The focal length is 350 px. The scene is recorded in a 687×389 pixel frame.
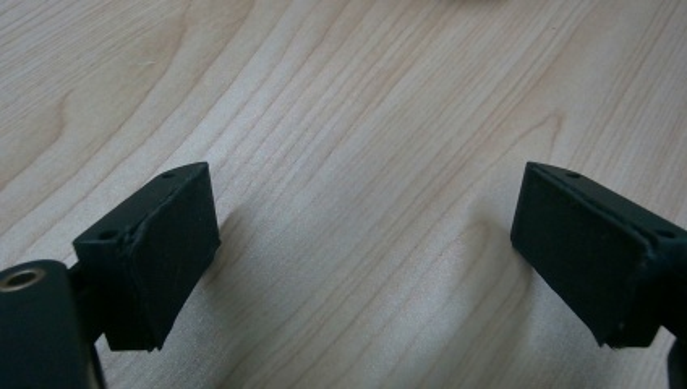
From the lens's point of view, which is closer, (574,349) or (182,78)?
(574,349)

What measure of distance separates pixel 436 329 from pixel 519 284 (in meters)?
0.028

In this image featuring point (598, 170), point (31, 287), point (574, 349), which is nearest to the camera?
point (31, 287)

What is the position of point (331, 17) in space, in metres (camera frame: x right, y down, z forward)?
(-0.005, -0.070, 0.138)

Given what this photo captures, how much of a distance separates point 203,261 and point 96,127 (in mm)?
71

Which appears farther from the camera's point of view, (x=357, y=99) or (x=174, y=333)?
(x=357, y=99)

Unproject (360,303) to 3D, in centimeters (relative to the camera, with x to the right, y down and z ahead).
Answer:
(0.5, 3.0, 9.7)

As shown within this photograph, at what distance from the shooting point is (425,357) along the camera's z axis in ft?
0.303

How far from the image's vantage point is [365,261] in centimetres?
10.2

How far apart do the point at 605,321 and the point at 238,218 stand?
93 mm

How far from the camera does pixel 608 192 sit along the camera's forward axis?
0.074 meters

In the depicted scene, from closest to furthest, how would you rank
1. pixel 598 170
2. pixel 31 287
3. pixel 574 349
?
pixel 31 287 < pixel 574 349 < pixel 598 170

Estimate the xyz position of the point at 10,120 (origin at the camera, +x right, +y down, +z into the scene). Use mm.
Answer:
(-113, -25, 118)

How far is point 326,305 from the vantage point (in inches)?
3.82

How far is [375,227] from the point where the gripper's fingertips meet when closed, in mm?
15

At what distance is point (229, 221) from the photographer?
106 millimetres

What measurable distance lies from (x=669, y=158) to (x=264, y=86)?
13.9 cm

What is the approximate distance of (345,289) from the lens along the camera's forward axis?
99mm

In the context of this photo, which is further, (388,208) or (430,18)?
(430,18)

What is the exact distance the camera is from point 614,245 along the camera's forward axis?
6.5 cm

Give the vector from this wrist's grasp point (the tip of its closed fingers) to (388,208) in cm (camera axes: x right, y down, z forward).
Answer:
(0.9, 0.9, 0.1)

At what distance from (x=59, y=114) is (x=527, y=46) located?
171 millimetres

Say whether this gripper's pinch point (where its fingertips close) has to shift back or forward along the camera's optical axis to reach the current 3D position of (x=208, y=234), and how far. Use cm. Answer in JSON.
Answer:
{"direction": "back", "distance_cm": 2.1}

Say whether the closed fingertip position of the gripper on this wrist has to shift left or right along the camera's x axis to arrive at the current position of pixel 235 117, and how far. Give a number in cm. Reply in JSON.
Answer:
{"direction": "left", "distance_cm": 4.1}

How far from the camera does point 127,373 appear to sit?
88mm

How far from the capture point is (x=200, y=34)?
5.25 inches
